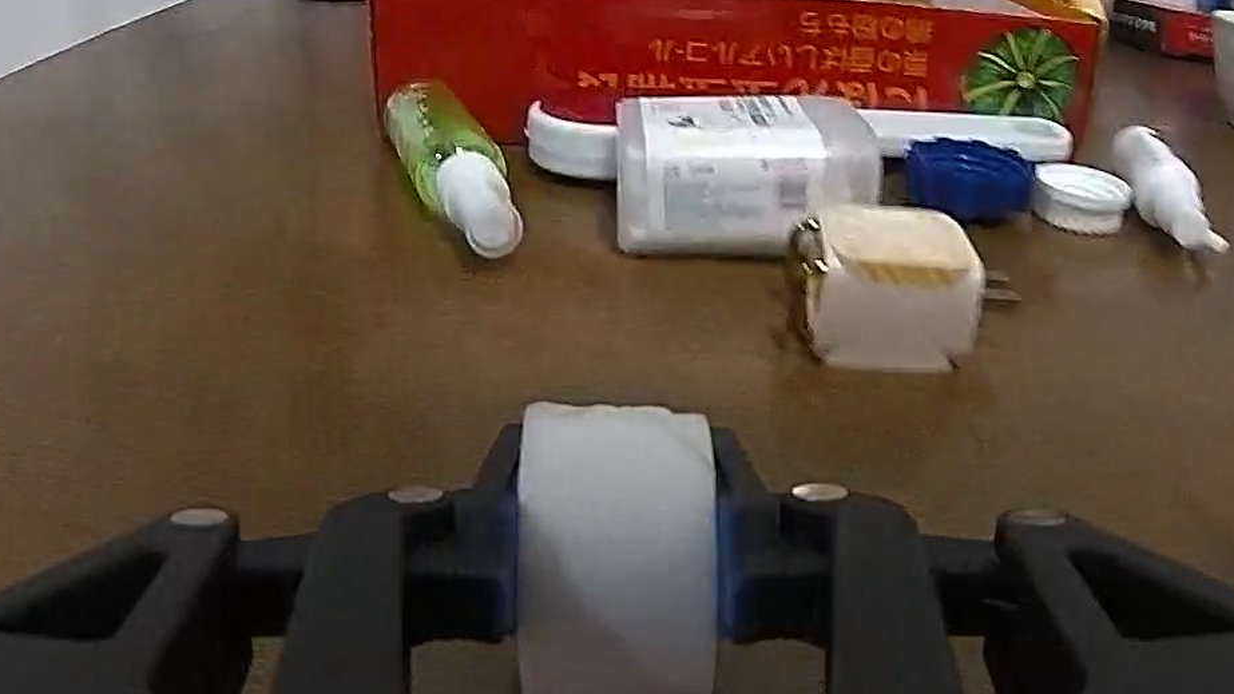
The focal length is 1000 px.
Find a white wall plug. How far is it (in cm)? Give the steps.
Location: (888, 285)
Edge pixels: (801, 284), (984, 294)
Span in the image = √((984 - 801)² + (294 - 284)²) = 183 px
Physical span ≈ 4.8 cm
Depth = focal length × physical span / span in the image = 1000 × 4.8 / 183 = 26.2 cm
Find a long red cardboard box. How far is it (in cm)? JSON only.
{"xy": [734, 64], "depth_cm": 41.3}
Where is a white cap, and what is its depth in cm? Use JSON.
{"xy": [1082, 198], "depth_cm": 35.4}
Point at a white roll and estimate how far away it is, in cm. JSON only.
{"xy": [617, 559], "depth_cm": 11.3}
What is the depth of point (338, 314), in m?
0.274
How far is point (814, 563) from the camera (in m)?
0.101
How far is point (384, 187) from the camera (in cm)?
37.3
